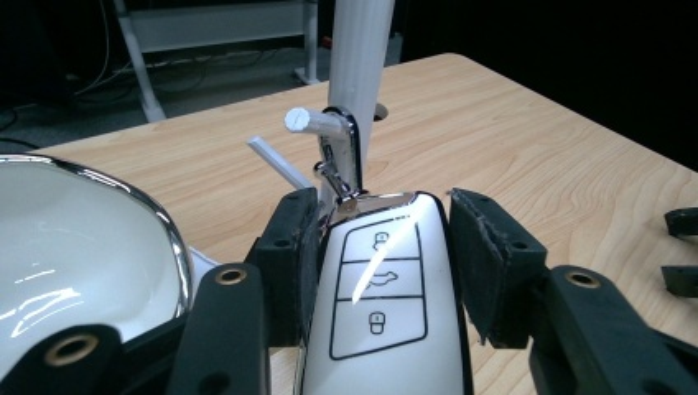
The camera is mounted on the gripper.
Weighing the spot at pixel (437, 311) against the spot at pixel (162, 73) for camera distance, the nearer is the spot at pixel (437, 311).
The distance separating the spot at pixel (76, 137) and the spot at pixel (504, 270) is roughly 1691 millimeters.
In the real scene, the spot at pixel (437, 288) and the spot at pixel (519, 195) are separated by 288 millimeters, point to point.
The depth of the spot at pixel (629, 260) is 291 millimeters.
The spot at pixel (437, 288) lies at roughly 87 millimeters from the camera.
